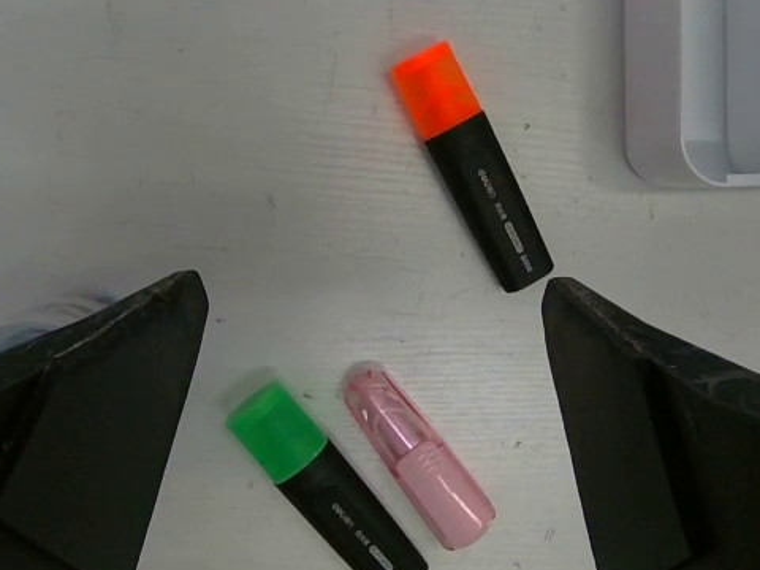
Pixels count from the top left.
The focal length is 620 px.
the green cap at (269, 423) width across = 35 millimeters
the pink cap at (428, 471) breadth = 24 millimeters
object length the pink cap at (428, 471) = 86 millimeters
